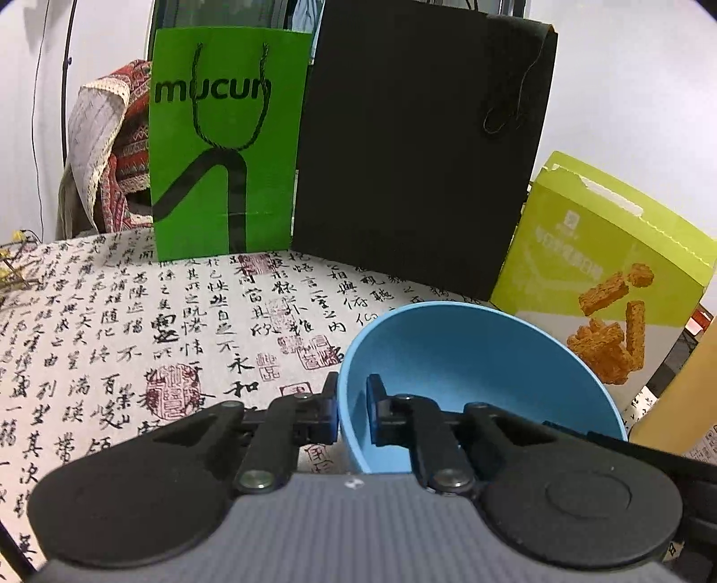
<question>Can you tell how far the patterned cloth at 117,148 is from the camera in centimeters?</question>
<answer>66.2 cm</answer>
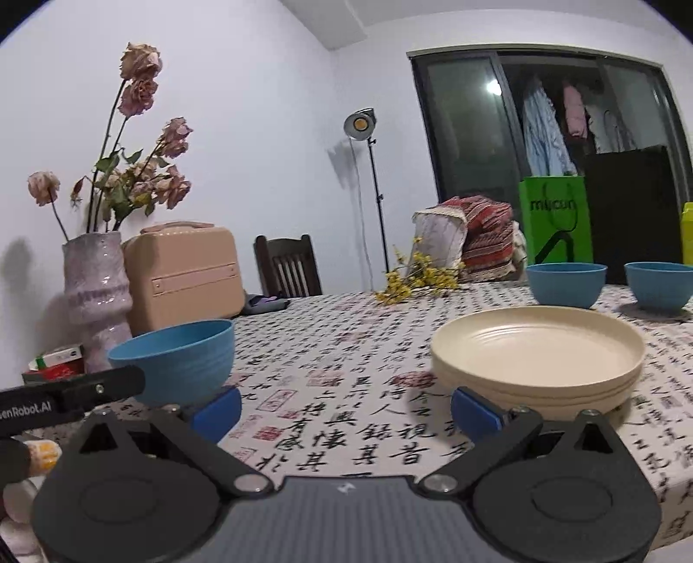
<question>Can you tell how far the spot at 257,196 is from the camera in centimeters?</question>
<answer>124.2 cm</answer>
